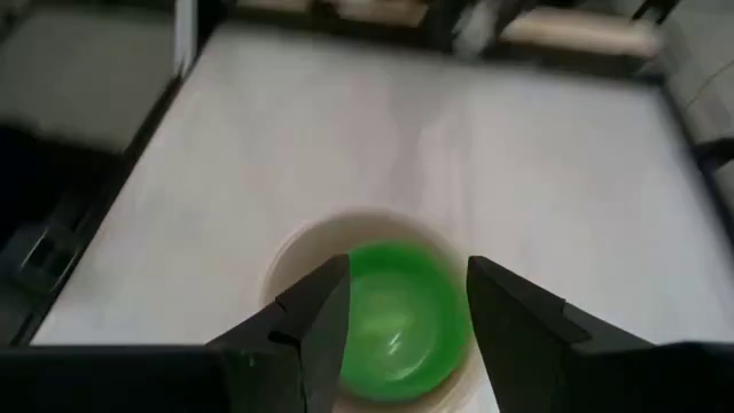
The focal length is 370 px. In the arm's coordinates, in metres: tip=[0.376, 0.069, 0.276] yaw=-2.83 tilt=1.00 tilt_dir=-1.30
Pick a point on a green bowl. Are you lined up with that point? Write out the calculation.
Green bowl: at (411, 281)
Where the gripper would land if it went straight down: (360, 407)
Error right in the image ≈ 0.040 m
Error up in the image ≈ 0.091 m
Image right, in the arm's axes = (cos(yaw), sin(yaw)) = (cos(-2.83), sin(-2.83)) = (-0.952, -0.307)
Image up, in the arm's axes = (-sin(yaw), cos(yaw)) = (0.307, -0.952)
Move = error right × image right + error up × image up = 0.040 × (-0.952, -0.307) + 0.091 × (0.307, -0.952) = (-0.010, -0.099) m
Target = tip + move = (0.376, 0.069) + (-0.010, -0.099) = (0.366, -0.030) m
Distance to move = √((-0.010)² + (-0.099)²) = 0.100 m
Lined up (within 0.02 m)? 0.100 ≥ 0.02, so no
